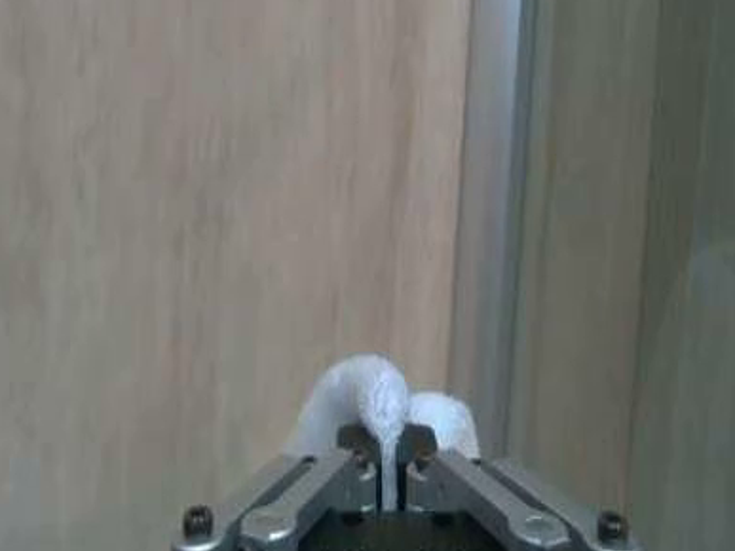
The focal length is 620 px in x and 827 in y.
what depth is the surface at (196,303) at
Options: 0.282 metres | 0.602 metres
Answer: 0.282 metres
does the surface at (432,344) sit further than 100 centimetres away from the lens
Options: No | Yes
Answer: No
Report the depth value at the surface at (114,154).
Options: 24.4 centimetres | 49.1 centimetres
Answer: 24.4 centimetres
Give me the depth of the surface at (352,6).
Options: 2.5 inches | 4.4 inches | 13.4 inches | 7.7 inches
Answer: 13.4 inches
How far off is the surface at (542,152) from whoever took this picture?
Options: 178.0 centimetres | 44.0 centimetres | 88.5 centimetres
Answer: 44.0 centimetres
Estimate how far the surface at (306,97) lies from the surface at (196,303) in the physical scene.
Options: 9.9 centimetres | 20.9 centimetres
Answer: 9.9 centimetres
